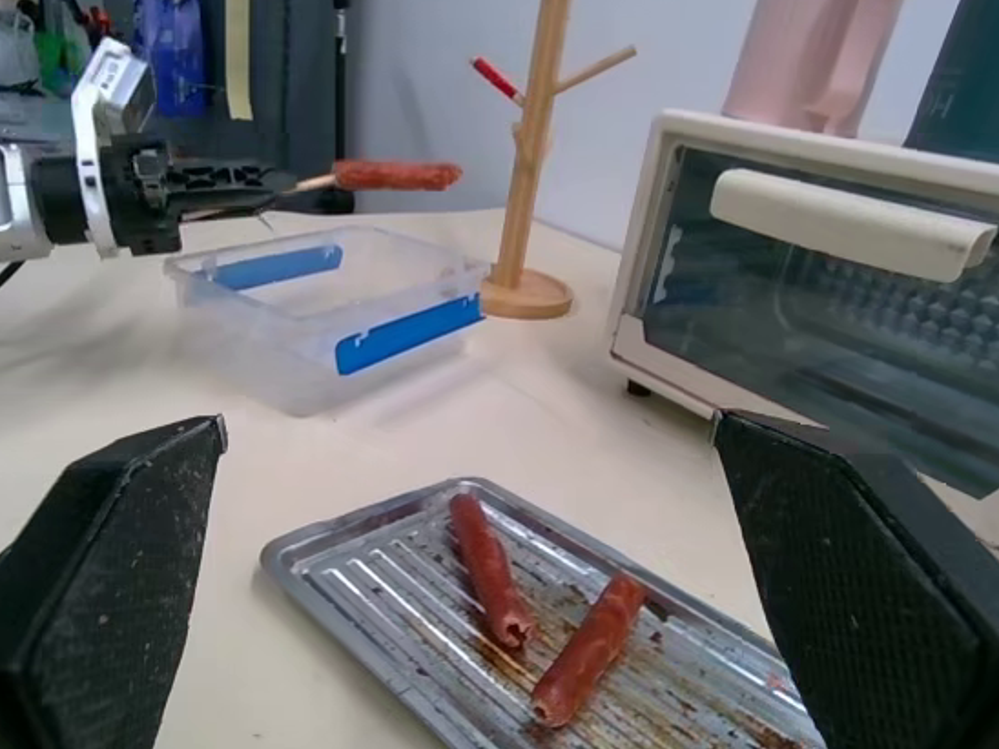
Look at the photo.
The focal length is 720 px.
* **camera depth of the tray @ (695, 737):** 232 mm
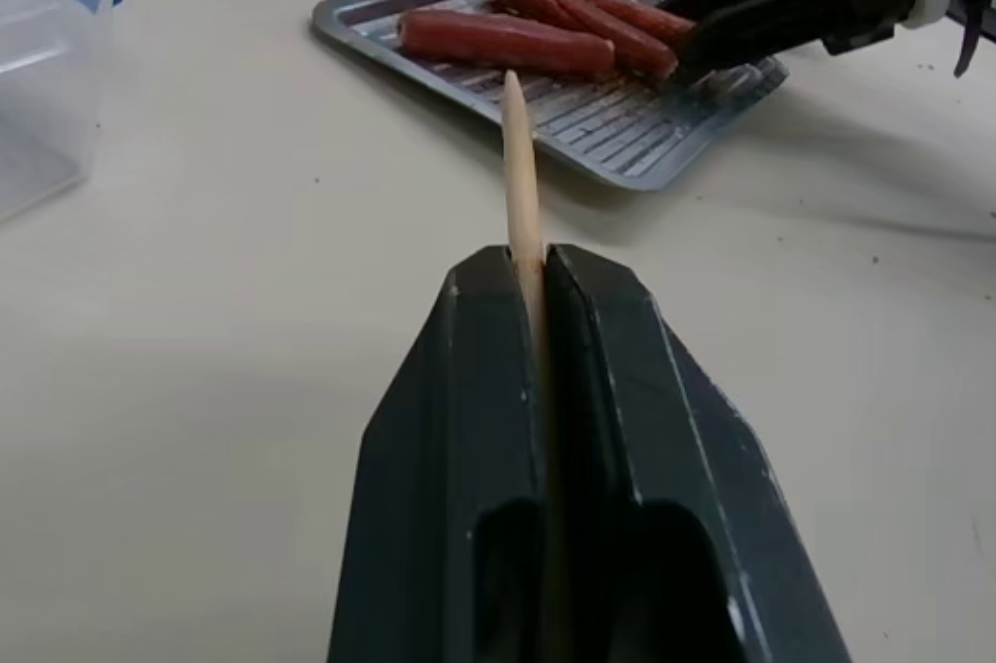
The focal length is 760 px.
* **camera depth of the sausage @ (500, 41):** 296 mm
